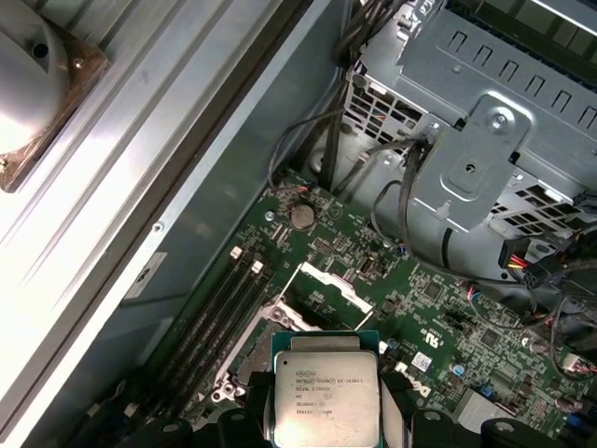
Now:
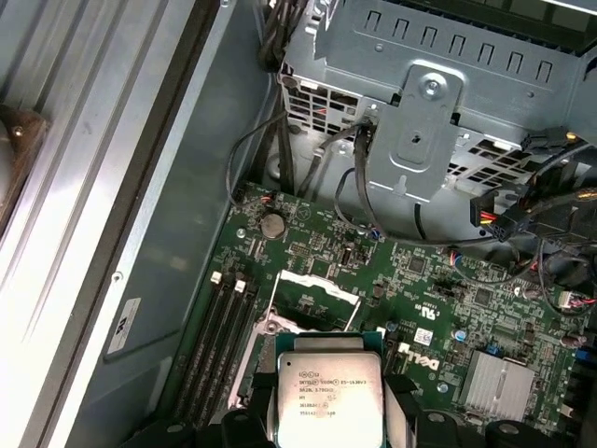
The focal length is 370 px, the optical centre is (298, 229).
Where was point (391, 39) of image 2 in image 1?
[471, 64]
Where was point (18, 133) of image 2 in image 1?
[78, 64]
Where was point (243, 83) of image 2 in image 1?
[314, 71]
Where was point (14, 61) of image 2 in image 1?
out of view
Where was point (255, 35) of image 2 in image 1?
[337, 27]
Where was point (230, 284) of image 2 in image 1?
[248, 262]
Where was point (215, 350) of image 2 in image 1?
[217, 322]
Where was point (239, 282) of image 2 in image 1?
[257, 262]
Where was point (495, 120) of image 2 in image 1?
[553, 169]
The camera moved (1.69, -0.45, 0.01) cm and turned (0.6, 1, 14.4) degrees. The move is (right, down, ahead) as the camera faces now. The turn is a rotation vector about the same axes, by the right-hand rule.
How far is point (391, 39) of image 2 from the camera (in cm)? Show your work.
Same point in image 1: (471, 64)
Lens distortion: small
Without the rotation = (471, 64) rotated by (-0.6, -1, -14.4) degrees = (417, 33)
Parallax in x = 417 - 391 = 26 px
Pixels from centre = 417 - 298 = 119 px
Depth = (focal length × move right - pixels from centre × move ahead) / parallax = (370 × 1.69 - 119 × 0.01) / 26 = (625.3 - 1.19) / 26 = 624.11 / 26 = 24.0 cm
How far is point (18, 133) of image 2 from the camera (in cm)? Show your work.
Same point in image 1: (78, 64)
Lens distortion: small
Without the rotation = (78, 64) rotated by (-0.6, -1, -14.4) degrees = (36, 128)
Parallax in x = 36 - 18 = 18 px
Pixels from centre = 36 - 298 = -262 px
Depth = (focal length × move right - pixels from centre × move ahead) / parallax = (370 × 1.69 - (-262) × 0.01) / 18 = (625.3 - (-2.62)) / 18 = 627.92 / 18 = 34.9 cm
